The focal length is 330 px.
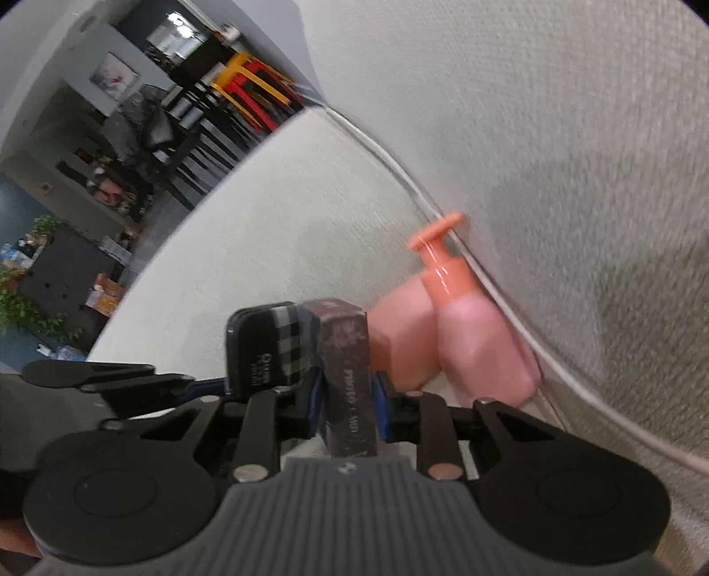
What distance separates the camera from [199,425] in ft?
0.235

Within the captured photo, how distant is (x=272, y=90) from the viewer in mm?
1767

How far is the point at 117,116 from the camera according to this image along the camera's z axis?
1371 mm

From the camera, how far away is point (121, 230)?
3.931 metres

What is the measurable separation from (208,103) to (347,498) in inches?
108.94

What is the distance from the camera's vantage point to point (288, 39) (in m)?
1.234

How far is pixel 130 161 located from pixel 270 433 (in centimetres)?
205.3

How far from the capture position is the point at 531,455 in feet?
0.189

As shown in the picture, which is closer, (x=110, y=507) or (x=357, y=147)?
(x=110, y=507)

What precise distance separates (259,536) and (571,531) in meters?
0.051

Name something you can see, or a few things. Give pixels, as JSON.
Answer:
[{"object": "plaid case", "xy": [270, 346]}, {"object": "dark glossy box", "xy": [345, 355]}]

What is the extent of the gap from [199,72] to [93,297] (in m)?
2.437

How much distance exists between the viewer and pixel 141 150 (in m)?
1.485

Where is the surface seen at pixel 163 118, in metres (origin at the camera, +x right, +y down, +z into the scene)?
(-1.116, -1.072, 1.516)

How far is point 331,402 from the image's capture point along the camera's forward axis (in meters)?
0.127

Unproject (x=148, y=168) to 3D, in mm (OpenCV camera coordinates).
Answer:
(-1254, -808, 1653)

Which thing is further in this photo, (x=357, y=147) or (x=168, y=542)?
(x=357, y=147)

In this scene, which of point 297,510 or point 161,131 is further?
point 161,131
